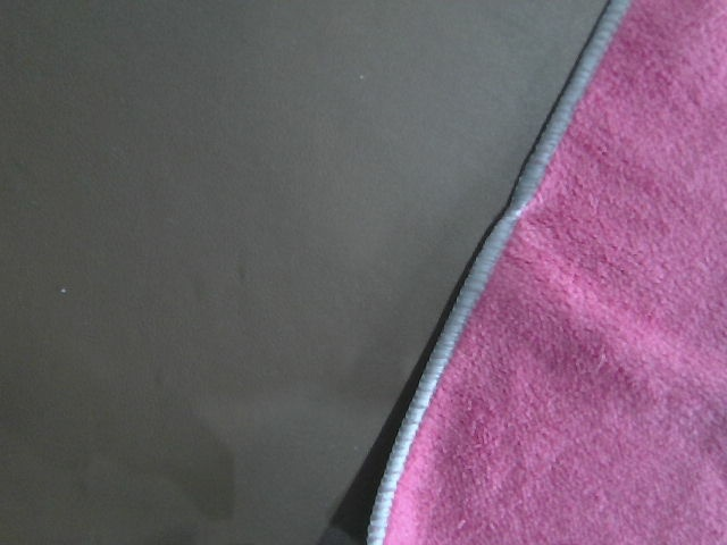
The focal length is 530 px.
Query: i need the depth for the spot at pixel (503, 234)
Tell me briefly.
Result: Somewhere near 17.5 centimetres.
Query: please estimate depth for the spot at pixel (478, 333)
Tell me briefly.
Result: The depth is 17.4 centimetres.
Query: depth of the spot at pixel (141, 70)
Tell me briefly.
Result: 15.5 centimetres, roughly.
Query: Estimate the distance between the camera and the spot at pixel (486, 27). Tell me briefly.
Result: Its depth is about 17.2 centimetres.
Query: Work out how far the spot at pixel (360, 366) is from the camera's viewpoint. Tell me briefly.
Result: Its depth is about 17.1 centimetres.
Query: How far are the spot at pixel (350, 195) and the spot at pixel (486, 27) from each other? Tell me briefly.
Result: Around 7.1 centimetres.
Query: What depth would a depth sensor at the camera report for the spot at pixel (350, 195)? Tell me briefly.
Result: Estimated at 16.7 centimetres.
